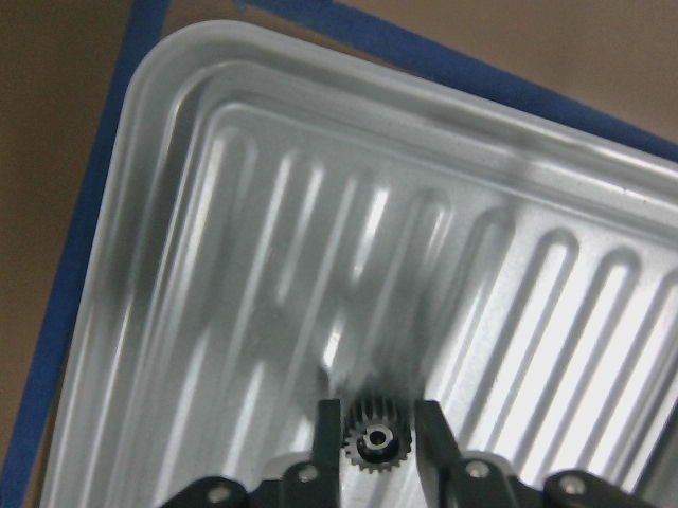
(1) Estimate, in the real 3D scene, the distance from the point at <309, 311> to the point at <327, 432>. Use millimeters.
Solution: 37 mm
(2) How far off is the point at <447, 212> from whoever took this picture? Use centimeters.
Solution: 14.8 cm
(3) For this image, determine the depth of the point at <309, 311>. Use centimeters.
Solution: 15.5 cm
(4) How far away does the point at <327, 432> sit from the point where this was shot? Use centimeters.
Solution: 13.6 cm
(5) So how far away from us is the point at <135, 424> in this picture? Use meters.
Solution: 0.164 m
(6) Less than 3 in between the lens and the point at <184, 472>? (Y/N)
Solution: N
